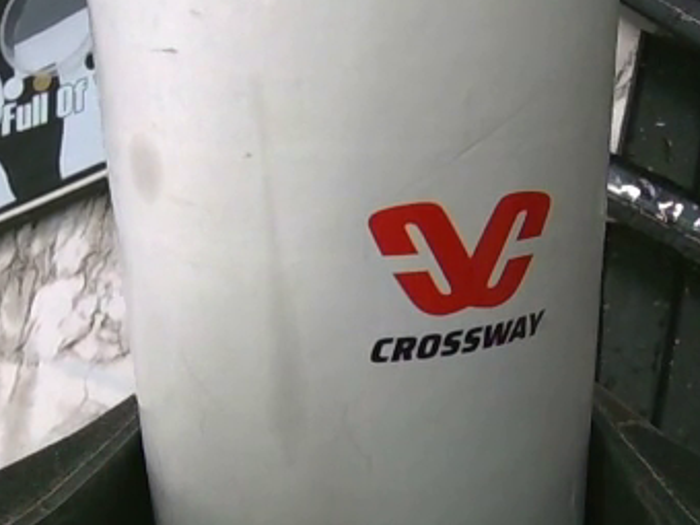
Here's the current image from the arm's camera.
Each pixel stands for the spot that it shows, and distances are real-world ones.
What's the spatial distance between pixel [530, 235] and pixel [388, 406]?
~2.3 cm
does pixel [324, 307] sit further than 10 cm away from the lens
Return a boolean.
False
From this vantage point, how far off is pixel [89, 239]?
~42.8 cm
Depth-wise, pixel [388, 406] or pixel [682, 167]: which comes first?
Pixel [388, 406]
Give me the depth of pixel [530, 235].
~8.4 cm
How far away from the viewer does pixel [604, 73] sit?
~8.8 cm
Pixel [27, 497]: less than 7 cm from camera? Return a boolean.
False
